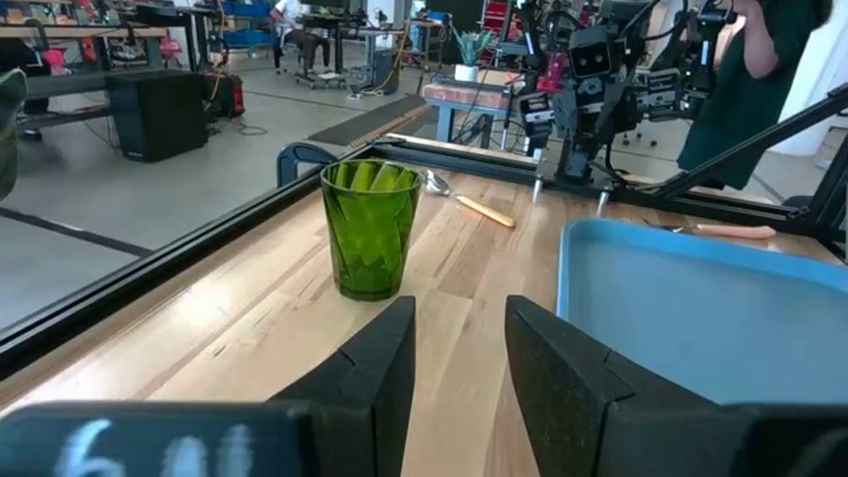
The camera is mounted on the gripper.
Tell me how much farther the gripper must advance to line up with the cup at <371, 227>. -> 10in
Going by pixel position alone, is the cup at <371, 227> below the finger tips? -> nope
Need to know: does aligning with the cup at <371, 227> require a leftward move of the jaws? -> yep
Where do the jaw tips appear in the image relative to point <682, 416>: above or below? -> above
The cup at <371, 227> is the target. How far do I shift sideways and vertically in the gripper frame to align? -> 2in to the left, 2in down
